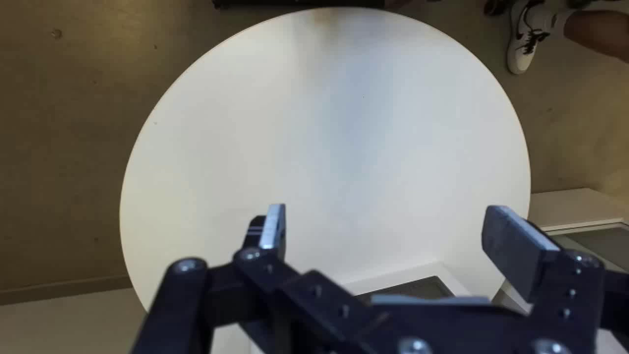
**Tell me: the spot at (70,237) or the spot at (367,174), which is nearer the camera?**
the spot at (367,174)

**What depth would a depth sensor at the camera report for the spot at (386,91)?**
0.72 meters

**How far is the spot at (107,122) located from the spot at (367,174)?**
1.08 meters

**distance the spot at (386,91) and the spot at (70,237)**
1.43 meters

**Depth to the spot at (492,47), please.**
1.46 meters

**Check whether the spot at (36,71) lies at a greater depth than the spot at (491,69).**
no

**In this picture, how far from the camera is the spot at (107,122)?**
1.35 meters

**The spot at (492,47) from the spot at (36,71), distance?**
1.71 meters

